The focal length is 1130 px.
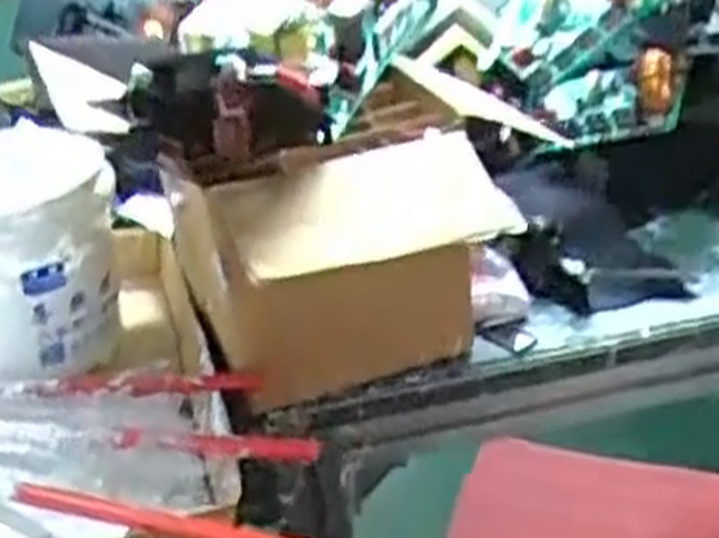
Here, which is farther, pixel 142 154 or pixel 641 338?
pixel 641 338

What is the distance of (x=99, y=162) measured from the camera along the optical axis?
2.176 feet

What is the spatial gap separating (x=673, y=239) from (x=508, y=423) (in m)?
0.17

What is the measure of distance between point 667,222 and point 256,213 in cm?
28.9

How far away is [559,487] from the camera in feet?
3.55

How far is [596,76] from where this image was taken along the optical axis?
2.523 ft

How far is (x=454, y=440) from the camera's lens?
0.67 metres

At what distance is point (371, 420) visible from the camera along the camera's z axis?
0.65 m

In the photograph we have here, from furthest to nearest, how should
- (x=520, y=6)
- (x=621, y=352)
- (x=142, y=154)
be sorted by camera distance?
(x=520, y=6)
(x=621, y=352)
(x=142, y=154)

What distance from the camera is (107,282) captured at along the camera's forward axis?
2.213 feet

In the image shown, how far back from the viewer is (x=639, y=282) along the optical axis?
68.4 centimetres

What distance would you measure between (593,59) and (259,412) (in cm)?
31.7

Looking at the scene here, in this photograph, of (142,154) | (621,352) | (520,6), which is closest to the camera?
(142,154)

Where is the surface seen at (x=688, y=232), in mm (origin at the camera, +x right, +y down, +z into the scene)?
(212, -24, 732)

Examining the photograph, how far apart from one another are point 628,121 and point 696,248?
9.3cm

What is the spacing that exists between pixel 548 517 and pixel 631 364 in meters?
0.46

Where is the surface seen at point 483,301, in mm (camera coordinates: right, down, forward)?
(74, 19, 675)

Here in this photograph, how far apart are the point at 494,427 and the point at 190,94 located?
277mm

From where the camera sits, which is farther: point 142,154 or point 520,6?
point 520,6

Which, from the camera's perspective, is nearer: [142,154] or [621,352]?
[142,154]

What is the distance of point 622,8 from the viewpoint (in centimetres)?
67.6

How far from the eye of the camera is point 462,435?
672mm

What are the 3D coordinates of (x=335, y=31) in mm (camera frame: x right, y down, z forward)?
(-15, -145, 703)
